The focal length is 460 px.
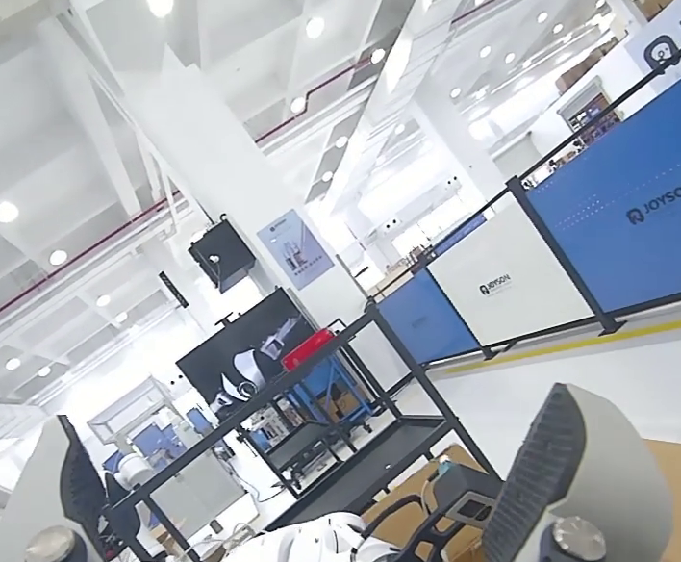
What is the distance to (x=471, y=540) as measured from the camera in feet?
1.849

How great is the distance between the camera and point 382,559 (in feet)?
1.170

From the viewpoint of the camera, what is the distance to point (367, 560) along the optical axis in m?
0.364

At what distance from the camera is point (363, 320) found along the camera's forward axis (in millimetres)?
1116

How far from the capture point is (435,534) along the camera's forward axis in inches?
14.16

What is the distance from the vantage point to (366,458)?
123.9 centimetres
